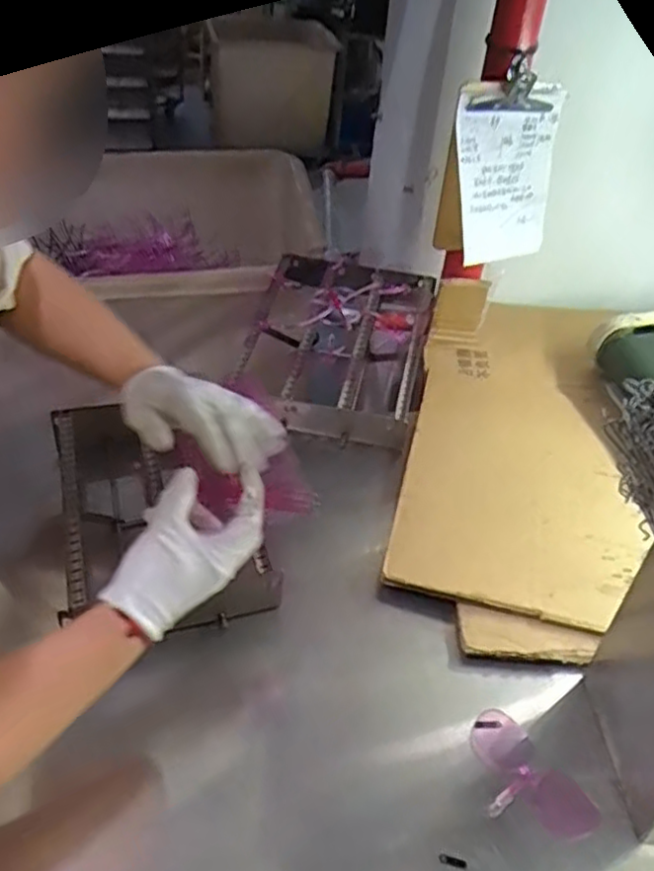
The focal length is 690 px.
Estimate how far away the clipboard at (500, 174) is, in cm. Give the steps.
Opposite edges: (518, 54), (483, 265)
Actual span ≈ 28.3 cm
Apparent span = √((518 - 483)² + (265 - 54)²) = 214 px
Depth = focal length · actual span / apparent span = 690 · 28.3 / 214 = 91.2 cm
